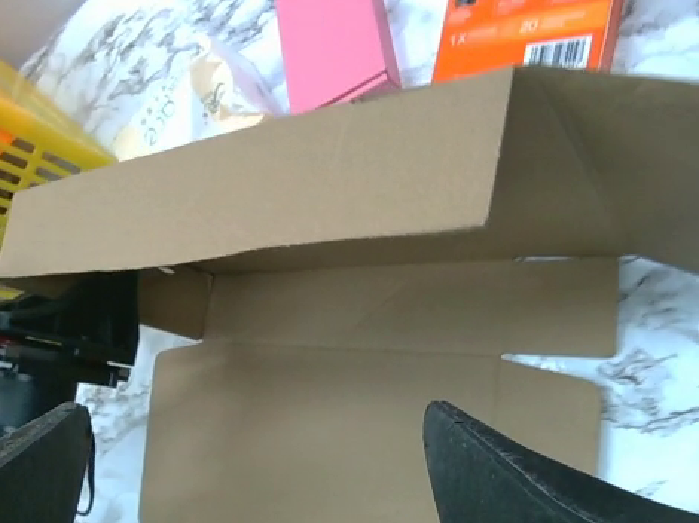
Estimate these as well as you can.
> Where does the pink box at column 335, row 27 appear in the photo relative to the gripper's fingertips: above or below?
Above
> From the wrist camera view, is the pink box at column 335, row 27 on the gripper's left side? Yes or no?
No
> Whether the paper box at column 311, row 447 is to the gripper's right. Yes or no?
Yes
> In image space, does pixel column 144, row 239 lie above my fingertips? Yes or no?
Yes
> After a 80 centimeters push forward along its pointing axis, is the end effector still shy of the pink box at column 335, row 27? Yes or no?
No
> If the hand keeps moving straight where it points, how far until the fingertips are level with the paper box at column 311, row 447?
Approx. 12.9 centimeters
